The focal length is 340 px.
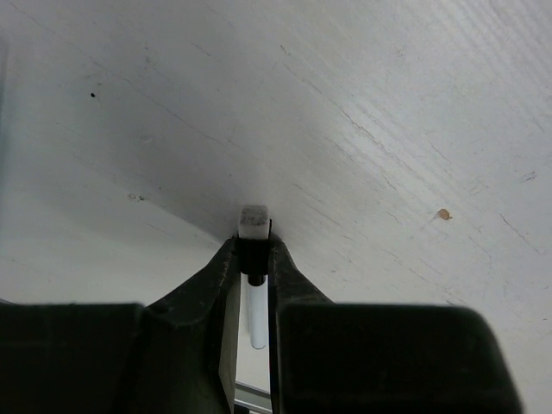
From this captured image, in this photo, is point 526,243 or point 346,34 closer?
point 346,34

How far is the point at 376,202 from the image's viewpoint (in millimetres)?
128

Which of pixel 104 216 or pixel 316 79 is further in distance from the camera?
pixel 104 216

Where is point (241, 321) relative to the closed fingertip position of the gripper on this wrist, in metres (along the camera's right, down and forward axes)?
(-0.011, 0.046, 0.042)

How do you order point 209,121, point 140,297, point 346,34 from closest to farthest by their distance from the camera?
point 346,34
point 209,121
point 140,297

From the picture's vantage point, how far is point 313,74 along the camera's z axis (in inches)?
3.78

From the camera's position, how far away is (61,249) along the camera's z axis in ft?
0.524

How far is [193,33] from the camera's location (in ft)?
0.295

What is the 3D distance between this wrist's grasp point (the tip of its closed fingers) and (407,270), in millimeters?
70

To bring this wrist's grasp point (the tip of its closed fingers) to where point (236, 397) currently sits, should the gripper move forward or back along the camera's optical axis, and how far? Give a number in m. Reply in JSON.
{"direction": "forward", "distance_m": 0.140}

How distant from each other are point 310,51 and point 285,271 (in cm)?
6.4

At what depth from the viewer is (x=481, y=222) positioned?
0.132m

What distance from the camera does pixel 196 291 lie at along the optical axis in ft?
0.287

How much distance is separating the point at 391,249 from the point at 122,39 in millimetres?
125

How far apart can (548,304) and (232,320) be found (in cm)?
16.3

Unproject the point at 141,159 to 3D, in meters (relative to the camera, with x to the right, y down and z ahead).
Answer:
(-0.046, -0.018, 0.121)

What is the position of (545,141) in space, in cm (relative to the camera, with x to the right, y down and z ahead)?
(8.7, -2.2, 10.6)

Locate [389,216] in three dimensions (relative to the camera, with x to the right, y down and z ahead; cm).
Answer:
(4.7, 0.2, 13.2)

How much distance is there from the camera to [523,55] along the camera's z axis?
0.089 metres

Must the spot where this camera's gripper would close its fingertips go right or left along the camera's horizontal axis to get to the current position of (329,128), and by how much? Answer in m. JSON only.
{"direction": "right", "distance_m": 0.024}

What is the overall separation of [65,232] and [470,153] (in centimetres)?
16.6

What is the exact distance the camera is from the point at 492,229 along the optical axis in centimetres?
13.4

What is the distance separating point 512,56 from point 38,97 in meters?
0.139

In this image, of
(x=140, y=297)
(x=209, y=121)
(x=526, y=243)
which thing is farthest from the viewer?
(x=140, y=297)

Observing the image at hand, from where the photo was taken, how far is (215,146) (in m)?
0.115

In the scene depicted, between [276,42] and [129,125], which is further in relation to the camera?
[129,125]

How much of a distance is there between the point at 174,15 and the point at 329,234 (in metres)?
0.095
